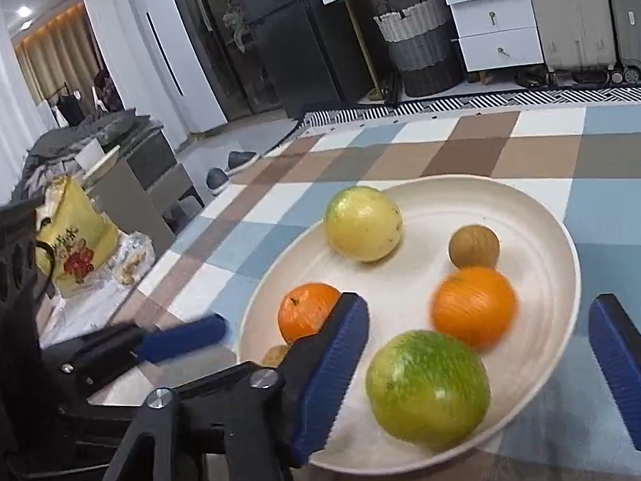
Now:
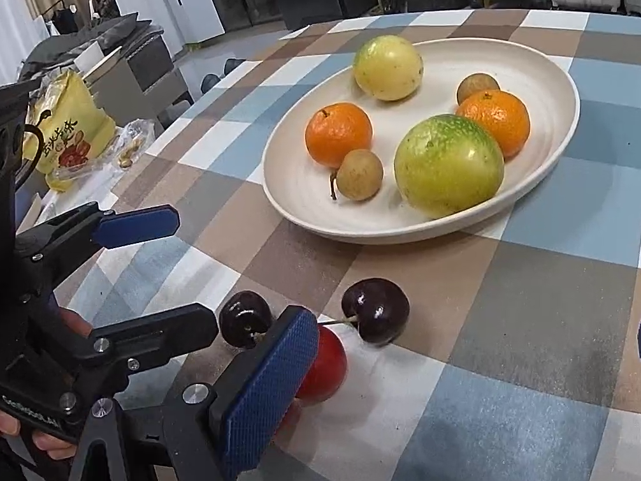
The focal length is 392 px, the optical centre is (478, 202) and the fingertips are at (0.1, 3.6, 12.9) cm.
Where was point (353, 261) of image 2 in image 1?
out of view
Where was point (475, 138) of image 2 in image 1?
[444, 378]
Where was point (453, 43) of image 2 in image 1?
[434, 183]
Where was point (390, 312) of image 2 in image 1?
out of view
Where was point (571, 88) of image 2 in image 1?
[568, 244]
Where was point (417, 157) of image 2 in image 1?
[385, 397]
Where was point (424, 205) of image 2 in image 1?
[402, 441]
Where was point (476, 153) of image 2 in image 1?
[447, 392]
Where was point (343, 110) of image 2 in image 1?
[314, 294]
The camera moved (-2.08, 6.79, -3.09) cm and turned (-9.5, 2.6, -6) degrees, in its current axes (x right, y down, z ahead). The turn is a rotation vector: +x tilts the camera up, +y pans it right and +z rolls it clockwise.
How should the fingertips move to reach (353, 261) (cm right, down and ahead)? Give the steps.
Match in image 1: out of view, so can't triangulate
Depth by eye ≈ 20.2 cm
Right of the camera ≈ -6.8 cm
Down from the camera ≈ 3.2 cm
Offset = (right, down, depth) - fingertips = (-6.8, 3.2, 20.2) - (0.1, 3.6, 12.9) = (-6.9, -0.4, 7.3) cm
Would the fingertips close on that exact spot? no
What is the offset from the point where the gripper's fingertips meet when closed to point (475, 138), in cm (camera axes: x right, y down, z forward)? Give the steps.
Match in image 1: (444, 378)
Lens distortion: significant, but it mostly cancels in the depth
Without the rotation = (444, 378) rotated by (9.5, -2.6, 6) degrees = (414, 300)
Parallax in y = 300 - 138 = 162 px
Pixels from centre = 300 - 202 = 98 px
Depth = (focal length · move down - pixels from centre · move ahead) / parallax = (392 · 6.79 - 98 · (-3.09)) / 162 = (2661.68 - (-302.82)) / 162 = 2964.5 / 162 = 18.3 cm
Right of the camera = (x - centre x) · depth / focal length = (475 - 478) · 18.3 / 392 = -0.1 cm
Down from the camera = (y - centre y) · depth / focal length = (138 - 202) · 18.3 / 392 = -3.0 cm
Offset = (right, down, depth) - fingertips = (-0.1, -3.0, 18.3) - (0.1, 3.6, 12.9) = (-0.2, -6.6, 5.4) cm
Would the fingertips close on that exact spot? no
